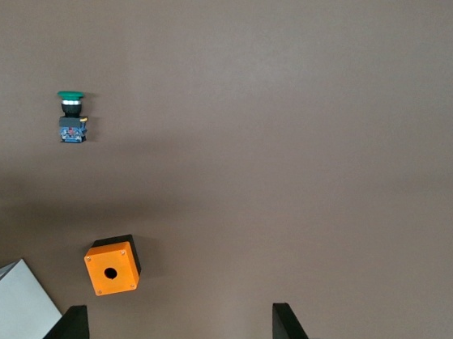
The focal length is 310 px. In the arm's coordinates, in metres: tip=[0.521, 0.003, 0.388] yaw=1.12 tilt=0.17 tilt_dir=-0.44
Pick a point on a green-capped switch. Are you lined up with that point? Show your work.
Green-capped switch: pixel (70, 116)
Going straight down, the gripper lands at: (191, 166)
Error right in the picture ≈ -0.188 m
Error up in the picture ≈ 0.090 m
Picture right, in the arm's axes = (cos(yaw), sin(yaw)) = (cos(1.12), sin(1.12)) = (0.436, 0.900)
Picture up, in the arm's axes = (-sin(yaw), cos(yaw)) = (-0.900, 0.436)
Move = error right × picture right + error up × picture up = -0.188 × (0.436, 0.900) + 0.090 × (-0.900, 0.436) = (-0.163, -0.130) m
Target = tip + move = (0.521, 0.003) + (-0.163, -0.130) = (0.358, -0.127) m
Length of the move = √((-0.163)² + (-0.130)²) = 0.208 m
Lined up (within 0.02 m)? 0.208 ≥ 0.02, so no
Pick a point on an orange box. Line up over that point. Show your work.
Orange box: pixel (112, 276)
Going straight down, the gripper lands at: (191, 166)
Error right in the picture ≈ -0.140 m
Error up in the picture ≈ -0.178 m
Picture right, in the arm's axes = (cos(yaw), sin(yaw)) = (cos(1.12), sin(1.12)) = (0.436, 0.900)
Picture up, in the arm's axes = (-sin(yaw), cos(yaw)) = (-0.900, 0.436)
Move = error right × picture right + error up × picture up = -0.140 × (0.436, 0.900) + (-0.178) × (-0.900, 0.436) = (0.099, -0.204) m
Target = tip + move = (0.521, 0.003) + (0.099, -0.204) = (0.620, -0.201) m
Length of the move = √(0.099² + (-0.204)²) = 0.227 m
Lined up before moving (within 0.02 m)? 0.227 ≥ 0.02, so no
